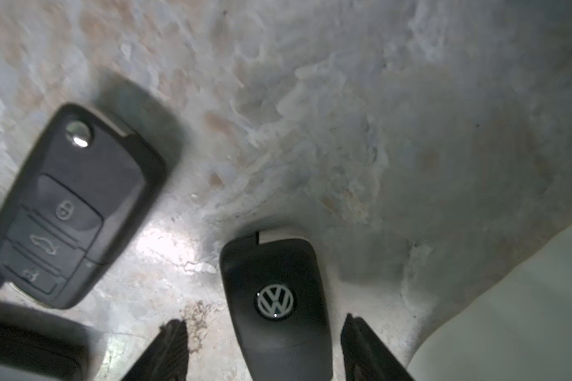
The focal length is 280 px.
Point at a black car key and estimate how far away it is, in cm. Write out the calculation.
Pixel: (90, 181)
Endpoints: (22, 292), (122, 126)
Size in the image = sqrt((122 - 22)**2 + (292 - 126)**2) = 194 px
True size ~ 6.2 cm
Depth = focal length * true size / size in the image = 280 * 6.2 / 194 = 8.9 cm
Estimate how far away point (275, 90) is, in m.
0.091
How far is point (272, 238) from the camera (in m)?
0.100
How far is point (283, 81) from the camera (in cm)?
9.1
